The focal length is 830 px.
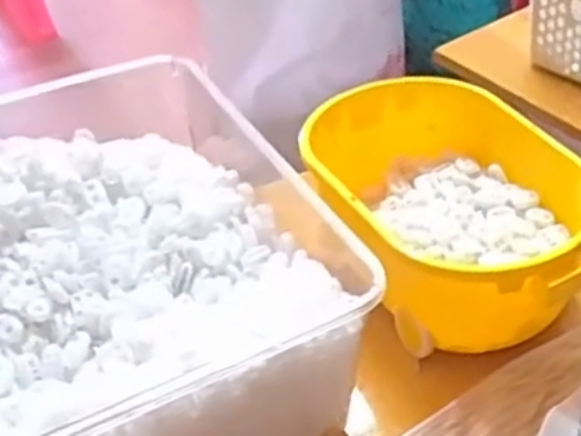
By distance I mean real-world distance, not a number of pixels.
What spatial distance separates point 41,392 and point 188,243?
0.13 meters

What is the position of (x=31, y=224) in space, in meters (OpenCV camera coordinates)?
(-0.155, 0.007, 0.563)

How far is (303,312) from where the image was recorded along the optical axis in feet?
1.51

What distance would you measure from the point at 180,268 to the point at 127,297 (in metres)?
0.04

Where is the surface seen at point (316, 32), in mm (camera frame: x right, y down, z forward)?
(55, -312, 1477)

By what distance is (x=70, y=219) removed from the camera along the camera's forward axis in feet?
1.86

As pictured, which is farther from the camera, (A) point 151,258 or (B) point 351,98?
(B) point 351,98

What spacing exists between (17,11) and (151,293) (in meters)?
1.74

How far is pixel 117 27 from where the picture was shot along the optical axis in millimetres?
2474

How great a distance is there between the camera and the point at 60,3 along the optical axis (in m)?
2.34

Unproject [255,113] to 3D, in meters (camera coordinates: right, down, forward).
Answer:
(-0.051, -0.182, 1.557)

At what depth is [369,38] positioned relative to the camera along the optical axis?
1523mm

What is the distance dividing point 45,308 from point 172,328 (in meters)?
0.09

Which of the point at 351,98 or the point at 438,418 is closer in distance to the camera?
the point at 438,418

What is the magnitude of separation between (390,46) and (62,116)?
764 millimetres

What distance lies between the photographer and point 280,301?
48.1 cm

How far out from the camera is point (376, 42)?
1532 millimetres

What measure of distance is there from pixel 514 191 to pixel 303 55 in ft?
2.99

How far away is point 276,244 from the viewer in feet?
1.79

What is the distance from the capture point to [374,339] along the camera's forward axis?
611 mm
